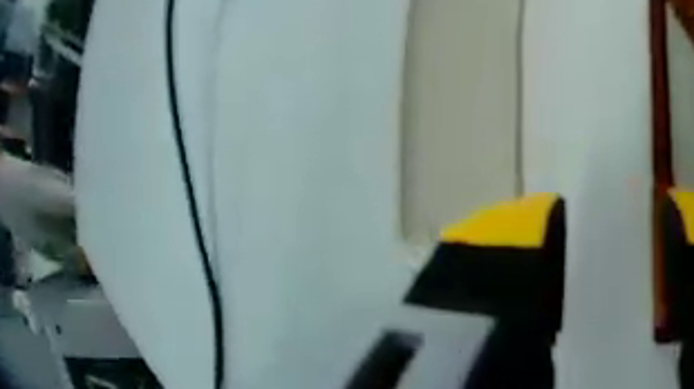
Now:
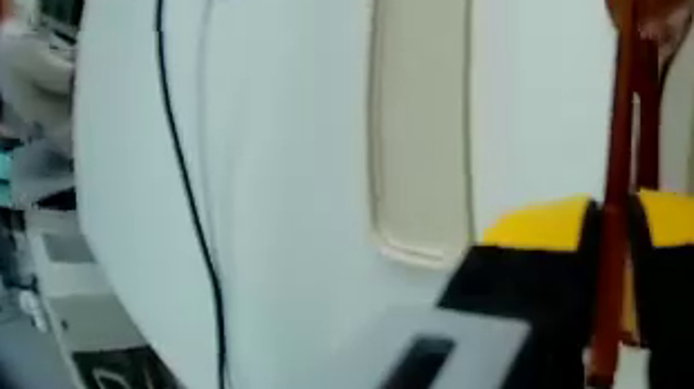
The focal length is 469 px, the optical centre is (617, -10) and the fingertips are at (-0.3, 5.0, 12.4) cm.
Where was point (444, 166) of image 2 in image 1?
[487, 166]
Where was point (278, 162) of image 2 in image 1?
[294, 164]
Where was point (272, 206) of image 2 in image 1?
[284, 211]
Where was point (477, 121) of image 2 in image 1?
[526, 116]
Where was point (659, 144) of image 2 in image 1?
out of view
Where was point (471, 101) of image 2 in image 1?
[519, 94]
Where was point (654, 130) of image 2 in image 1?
out of view
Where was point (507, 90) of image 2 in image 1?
[559, 81]
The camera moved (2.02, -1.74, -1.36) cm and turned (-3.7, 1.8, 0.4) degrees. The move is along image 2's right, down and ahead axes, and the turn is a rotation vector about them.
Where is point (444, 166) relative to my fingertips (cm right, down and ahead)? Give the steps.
Match in image 1: (487, 166)
Lens distortion: too large to triangulate
Depth: about 18.5 cm
Right of the camera: about -7.6 cm
Down from the camera: about 7.7 cm
Offset = (right, down, depth) - fingertips = (-7.6, 7.7, 18.5) - (-0.3, 5.0, 12.4) = (-7.3, 2.7, 6.1) cm
Between the fingers? no
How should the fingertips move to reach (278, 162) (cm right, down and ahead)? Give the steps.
Match in image 1: (294, 164)
Lens distortion: too large to triangulate
Depth: about 20.6 cm
Right of the camera: about -19.7 cm
Down from the camera: about 10.0 cm
Offset = (right, down, depth) - fingertips = (-19.7, 10.0, 20.6) - (-0.3, 5.0, 12.4) = (-19.4, 5.0, 8.2) cm
Between the fingers? no
